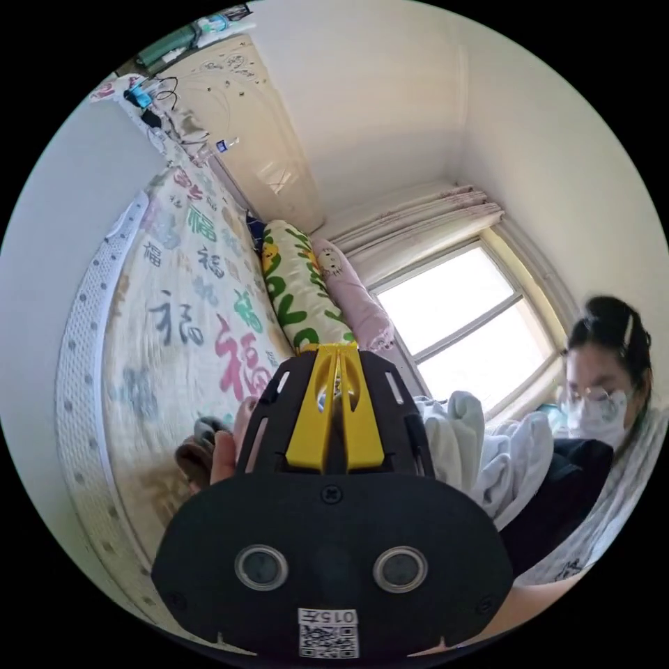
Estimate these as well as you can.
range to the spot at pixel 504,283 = 151.3cm
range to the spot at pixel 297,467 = 6.0cm
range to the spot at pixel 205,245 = 47.0cm
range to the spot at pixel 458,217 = 143.9cm
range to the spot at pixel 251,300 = 64.6cm
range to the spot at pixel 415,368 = 138.0cm
